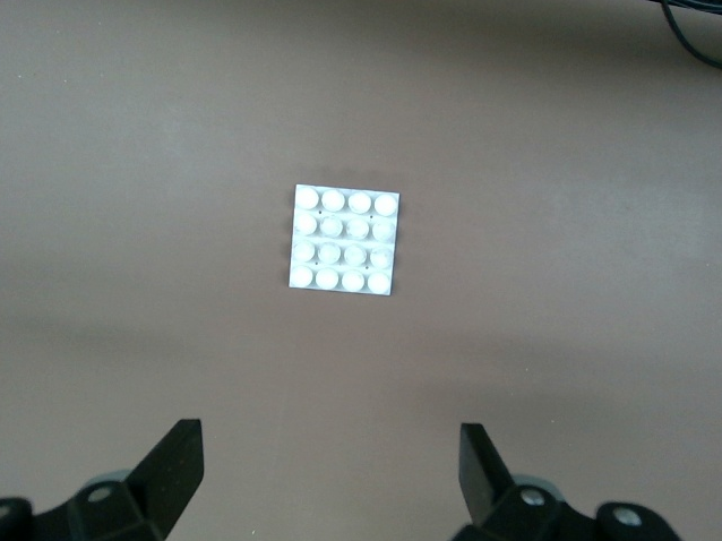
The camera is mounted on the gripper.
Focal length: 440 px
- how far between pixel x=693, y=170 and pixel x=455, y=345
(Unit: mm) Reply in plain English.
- The straight-line distance between pixel x=693, y=170 and pixel x=455, y=345 is 365 mm.
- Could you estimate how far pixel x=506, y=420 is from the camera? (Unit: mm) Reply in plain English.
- Seen from the camera, pixel x=506, y=420 lies at a depth of 565 mm.
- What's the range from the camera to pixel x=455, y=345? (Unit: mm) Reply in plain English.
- Measured from the camera, pixel x=455, y=345 is 557 mm away.
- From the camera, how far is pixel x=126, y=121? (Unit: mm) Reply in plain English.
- The image puts pixel x=126, y=121 at a depth of 536 mm.
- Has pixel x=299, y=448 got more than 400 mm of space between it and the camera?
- yep
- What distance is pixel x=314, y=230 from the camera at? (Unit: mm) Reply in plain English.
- The z-distance from the camera to pixel x=314, y=230 is 536 mm.
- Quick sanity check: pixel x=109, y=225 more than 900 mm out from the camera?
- nope
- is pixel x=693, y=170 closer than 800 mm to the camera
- yep
